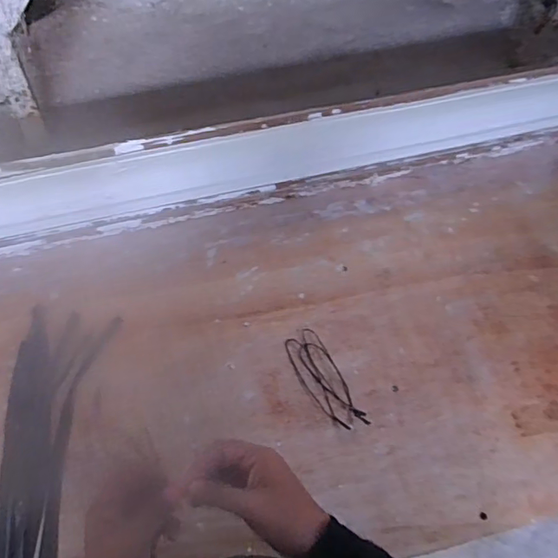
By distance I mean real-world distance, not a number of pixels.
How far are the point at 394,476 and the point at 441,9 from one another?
2.001 meters

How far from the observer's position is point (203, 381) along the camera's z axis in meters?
0.580

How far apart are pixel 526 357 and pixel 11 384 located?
2.039ft

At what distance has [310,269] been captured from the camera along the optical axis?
2.210ft

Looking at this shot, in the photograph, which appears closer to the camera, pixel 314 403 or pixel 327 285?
pixel 314 403

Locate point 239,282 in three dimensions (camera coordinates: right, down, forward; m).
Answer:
(-0.056, 0.005, 0.640)

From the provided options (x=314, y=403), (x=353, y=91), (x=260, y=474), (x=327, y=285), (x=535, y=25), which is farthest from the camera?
(x=535, y=25)

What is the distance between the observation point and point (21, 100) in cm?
144.1

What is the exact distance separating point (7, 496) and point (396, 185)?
64.7 centimetres

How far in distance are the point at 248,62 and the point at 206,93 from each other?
0.968 feet

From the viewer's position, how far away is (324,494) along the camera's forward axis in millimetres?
549

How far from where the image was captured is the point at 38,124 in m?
1.535

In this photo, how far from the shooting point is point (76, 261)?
623mm

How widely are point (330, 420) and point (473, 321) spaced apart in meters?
0.235

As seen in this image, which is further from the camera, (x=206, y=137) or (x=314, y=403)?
(x=206, y=137)

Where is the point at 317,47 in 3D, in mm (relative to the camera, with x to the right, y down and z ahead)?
(131, -914, 2060)

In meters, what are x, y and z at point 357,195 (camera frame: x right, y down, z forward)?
(0.104, -0.118, 0.746)

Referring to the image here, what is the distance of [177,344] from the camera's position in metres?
0.591

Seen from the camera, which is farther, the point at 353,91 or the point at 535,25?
the point at 535,25

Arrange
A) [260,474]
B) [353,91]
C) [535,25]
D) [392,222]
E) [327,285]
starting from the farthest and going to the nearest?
[535,25] > [353,91] > [392,222] > [327,285] > [260,474]

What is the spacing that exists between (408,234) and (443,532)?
0.377 metres

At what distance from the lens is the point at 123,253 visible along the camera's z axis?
631 millimetres

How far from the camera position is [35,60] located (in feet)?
5.717
